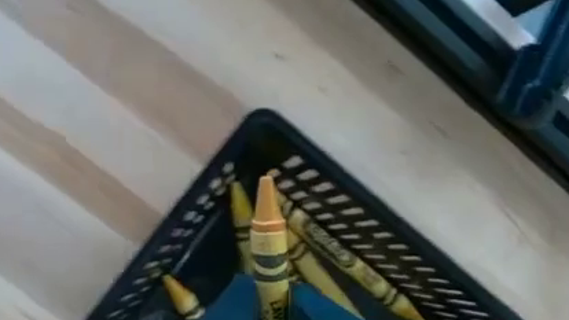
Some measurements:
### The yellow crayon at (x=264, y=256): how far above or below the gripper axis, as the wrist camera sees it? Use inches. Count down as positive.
-0.5

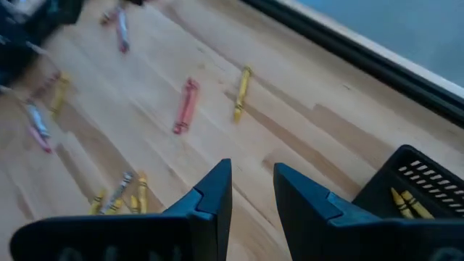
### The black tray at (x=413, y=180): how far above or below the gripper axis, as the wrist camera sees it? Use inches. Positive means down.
3.4

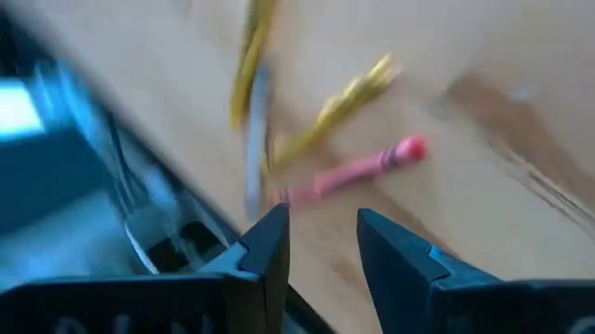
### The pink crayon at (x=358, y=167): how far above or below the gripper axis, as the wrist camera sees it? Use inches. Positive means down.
-0.3

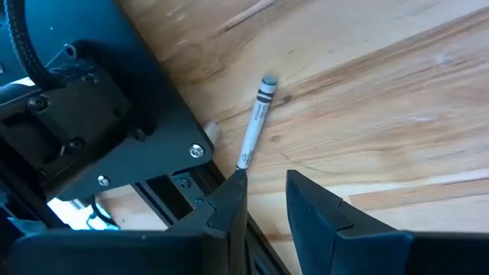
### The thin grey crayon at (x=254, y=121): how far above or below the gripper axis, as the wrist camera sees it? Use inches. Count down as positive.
-0.6

